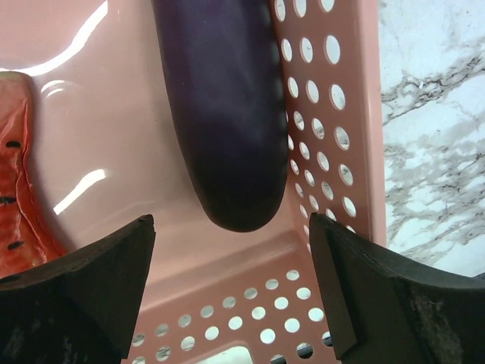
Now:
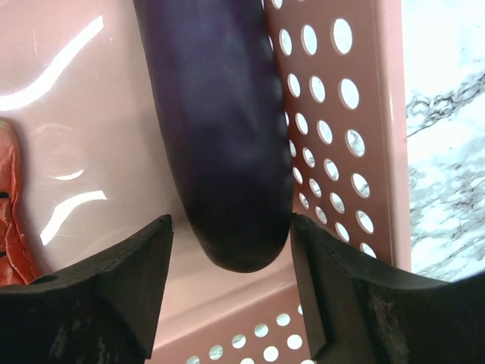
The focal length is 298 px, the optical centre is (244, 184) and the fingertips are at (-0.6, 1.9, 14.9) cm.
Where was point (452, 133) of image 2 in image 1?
[440, 116]
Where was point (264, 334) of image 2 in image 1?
[254, 296]
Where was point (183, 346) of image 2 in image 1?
[177, 306]
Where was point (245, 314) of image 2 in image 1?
[238, 279]
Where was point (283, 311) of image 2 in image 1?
[273, 277]
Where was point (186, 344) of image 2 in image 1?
[180, 304]
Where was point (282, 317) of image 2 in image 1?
[271, 282]
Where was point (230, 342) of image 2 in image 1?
[223, 303]
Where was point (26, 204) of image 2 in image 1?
[37, 157]
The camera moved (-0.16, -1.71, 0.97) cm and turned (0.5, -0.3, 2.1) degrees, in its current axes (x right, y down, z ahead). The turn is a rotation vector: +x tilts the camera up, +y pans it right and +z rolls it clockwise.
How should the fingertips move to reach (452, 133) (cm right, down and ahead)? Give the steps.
Same point in image 1: (440, 116)
Lens distortion: small
Corrected for the turn = (440, 116) rotated by (-0.5, 0.3, -2.1) degrees = (439, 111)
Shift in y = 111 − 133 = -22 px
Pixels from centre = 111 − 184 = -73 px
Depth = (focal length × move down − pixels from centre × move ahead) / shift = (298 × (-1.71) − (-73) × 0.97) / (-22) = (-509.58 − (-70.81)) / (-22) = -438.77 / (-22) = 19.9 cm
Right of the camera = (x − centre x) × depth / focal length = (452 − 244) × 19.9 / 298 = 13.9 cm
Down from the camera = (y − centre y) × depth / focal length = (133 − 184) × 19.9 / 298 = -3.4 cm
Offset = (right, down, depth) − fingertips = (13.9, -3.4, 19.9) − (-0.6, 1.9, 14.9) = (14.5, -5.3, 5.0) cm
Between the fingers? no
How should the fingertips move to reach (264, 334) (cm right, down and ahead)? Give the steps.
Same point in image 1: (254, 296)
Lens distortion: small
Corrected for the turn = (254, 296) rotated by (-0.5, 0.3, -2.1) degrees = (260, 299)
Shift in y = 299 − 334 = -35 px
Pixels from centre = 299 − 184 = 115 px
Depth = (focal length × move down − pixels from centre × move ahead) / shift = (298 × (-1.71) − 115 × 0.97) / (-35) = (-509.58 − 111.55) / (-35) = -621.13 / (-35) = 17.7 cm
Right of the camera = (x − centre x) × depth / focal length = (264 − 244) × 17.7 / 298 = 1.2 cm
Down from the camera = (y − centre y) × depth / focal length = (334 − 184) × 17.7 / 298 = 8.9 cm
Offset = (right, down, depth) − fingertips = (1.2, 8.9, 17.7) − (-0.6, 1.9, 14.9) = (1.8, 7.0, 2.8) cm
Between the fingers? no
